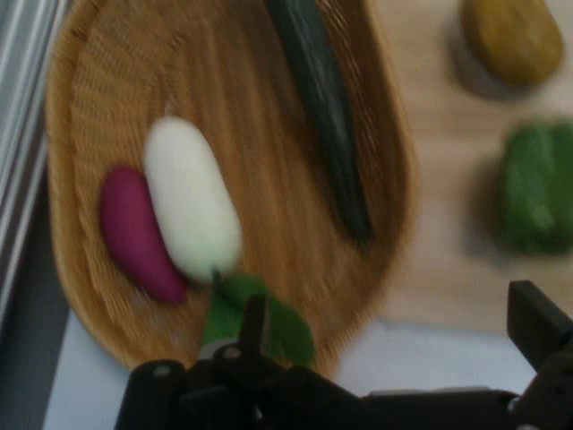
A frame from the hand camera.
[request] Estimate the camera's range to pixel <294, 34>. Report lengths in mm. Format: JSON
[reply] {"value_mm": 399}
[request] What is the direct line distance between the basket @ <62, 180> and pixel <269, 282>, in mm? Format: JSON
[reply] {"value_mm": 182}
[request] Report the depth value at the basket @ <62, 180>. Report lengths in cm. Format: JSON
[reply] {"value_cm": 42.7}
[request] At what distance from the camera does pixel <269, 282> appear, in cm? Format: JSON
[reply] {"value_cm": 43.2}
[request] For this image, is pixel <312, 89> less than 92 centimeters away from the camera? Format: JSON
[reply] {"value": true}
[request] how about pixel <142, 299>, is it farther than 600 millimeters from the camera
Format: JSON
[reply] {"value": false}
